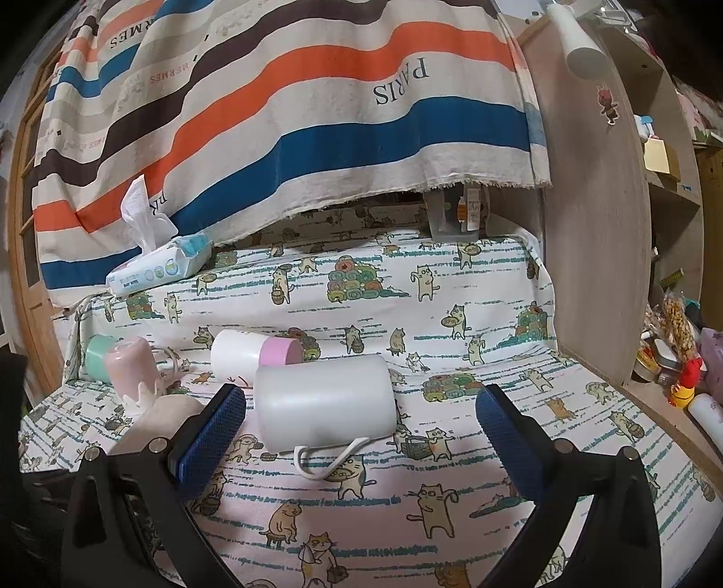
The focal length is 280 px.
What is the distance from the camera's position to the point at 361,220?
515mm

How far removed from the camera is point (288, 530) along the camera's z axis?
0.14m

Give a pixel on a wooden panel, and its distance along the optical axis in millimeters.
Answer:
(592, 226), 254 millimeters

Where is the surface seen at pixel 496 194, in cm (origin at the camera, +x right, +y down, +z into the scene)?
(24.9, -20.5, 44.0)

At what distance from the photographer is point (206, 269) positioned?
0.45m

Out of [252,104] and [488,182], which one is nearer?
[488,182]

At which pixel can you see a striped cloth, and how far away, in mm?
[294, 113], 294 mm

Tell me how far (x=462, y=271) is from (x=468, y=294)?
0.04 meters

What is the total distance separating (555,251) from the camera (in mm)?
341

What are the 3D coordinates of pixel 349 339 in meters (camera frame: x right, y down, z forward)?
(-0.018, 0.051, 0.410)

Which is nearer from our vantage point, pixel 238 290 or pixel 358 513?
pixel 358 513

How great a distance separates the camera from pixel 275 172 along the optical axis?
349mm

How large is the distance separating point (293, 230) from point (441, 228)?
0.941 feet

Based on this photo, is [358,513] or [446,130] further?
[446,130]

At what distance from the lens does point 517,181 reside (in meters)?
0.30

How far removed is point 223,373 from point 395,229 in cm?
35.9

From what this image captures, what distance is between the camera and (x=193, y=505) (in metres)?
0.15

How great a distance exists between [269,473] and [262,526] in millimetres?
58

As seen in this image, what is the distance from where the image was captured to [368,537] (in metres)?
0.14
